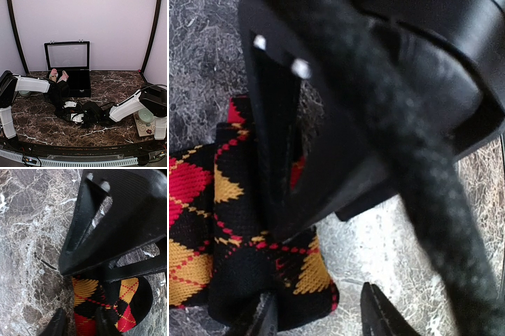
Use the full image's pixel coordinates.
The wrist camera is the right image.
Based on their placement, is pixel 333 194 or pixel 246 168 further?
pixel 246 168

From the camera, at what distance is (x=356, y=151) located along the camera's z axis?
0.039 m

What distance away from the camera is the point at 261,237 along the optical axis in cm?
8.0

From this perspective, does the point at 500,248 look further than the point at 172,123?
Yes

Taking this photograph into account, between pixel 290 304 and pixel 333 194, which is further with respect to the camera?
pixel 290 304

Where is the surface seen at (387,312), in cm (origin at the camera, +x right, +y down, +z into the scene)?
(1.8, 4.7, 6.8)

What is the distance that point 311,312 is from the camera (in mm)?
85

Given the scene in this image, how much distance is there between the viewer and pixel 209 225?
0.085 m

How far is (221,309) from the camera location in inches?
3.00

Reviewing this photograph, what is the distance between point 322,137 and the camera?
0.151 ft

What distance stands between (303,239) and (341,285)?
0.049 metres

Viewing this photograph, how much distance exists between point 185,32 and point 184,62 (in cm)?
1.9

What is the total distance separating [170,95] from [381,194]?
0.106m

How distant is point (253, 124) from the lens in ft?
0.287

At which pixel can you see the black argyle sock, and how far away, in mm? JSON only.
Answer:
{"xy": [173, 231], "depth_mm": 80}

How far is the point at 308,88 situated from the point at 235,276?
9.2 centimetres

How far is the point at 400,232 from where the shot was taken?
0.131 meters

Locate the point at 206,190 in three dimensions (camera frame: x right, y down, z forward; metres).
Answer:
(-0.052, 0.009, 0.086)

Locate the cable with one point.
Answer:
(410,190)
